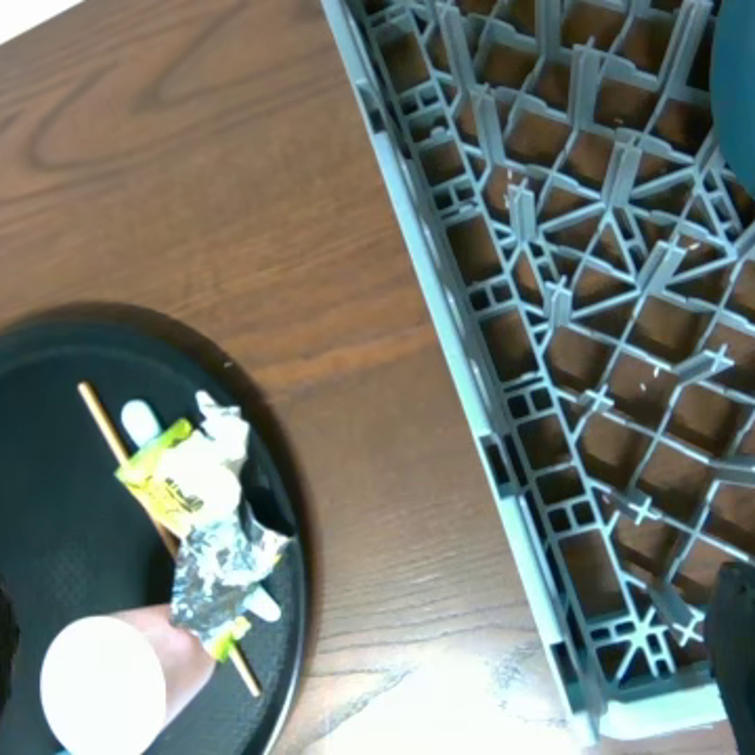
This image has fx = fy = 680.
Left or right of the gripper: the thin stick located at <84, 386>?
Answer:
Hmm, left.
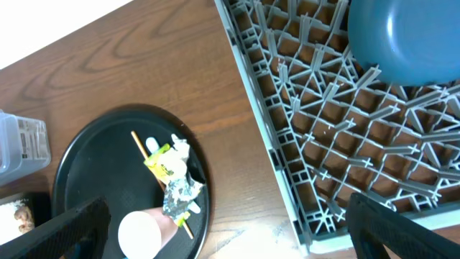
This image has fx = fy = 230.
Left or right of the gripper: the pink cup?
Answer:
Hmm, left.
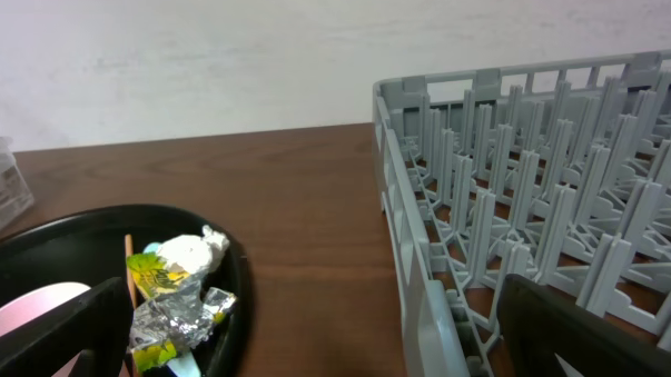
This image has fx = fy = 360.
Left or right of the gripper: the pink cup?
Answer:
Hmm, left.
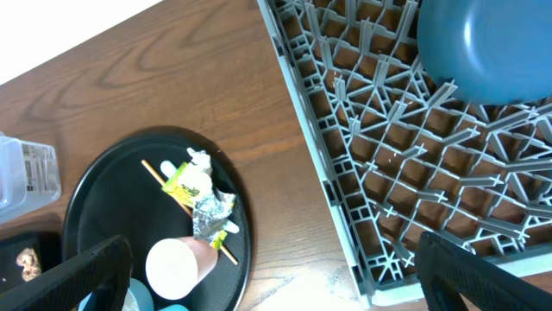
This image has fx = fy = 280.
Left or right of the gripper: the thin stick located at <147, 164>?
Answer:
Hmm, left.
